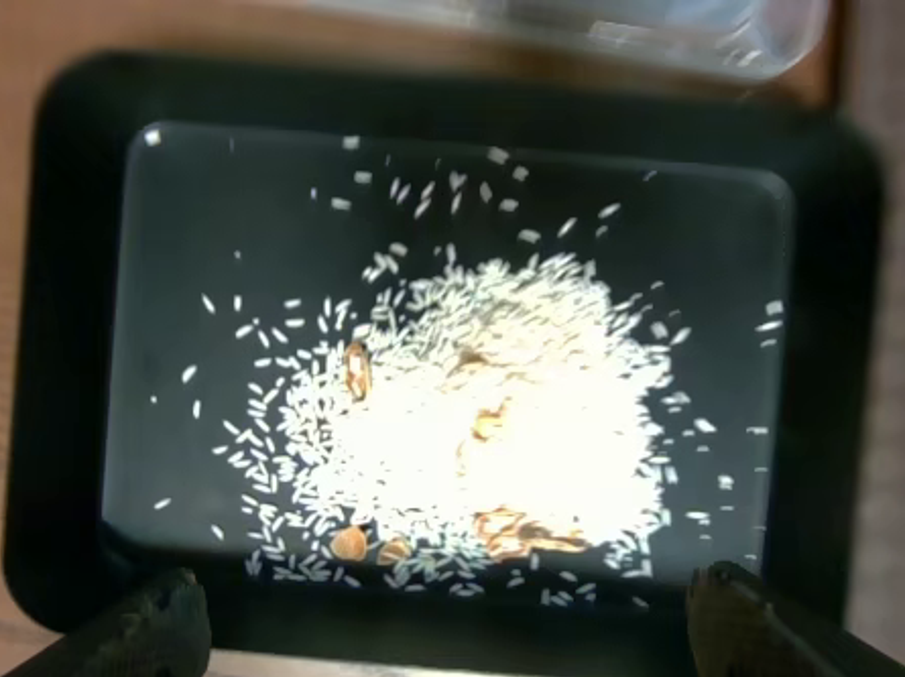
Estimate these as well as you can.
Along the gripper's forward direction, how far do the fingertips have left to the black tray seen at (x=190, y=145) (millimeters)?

~184mm.

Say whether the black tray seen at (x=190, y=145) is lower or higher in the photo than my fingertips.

Higher.

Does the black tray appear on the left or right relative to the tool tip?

Left.

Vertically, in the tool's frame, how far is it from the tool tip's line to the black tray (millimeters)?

Up by 39mm.

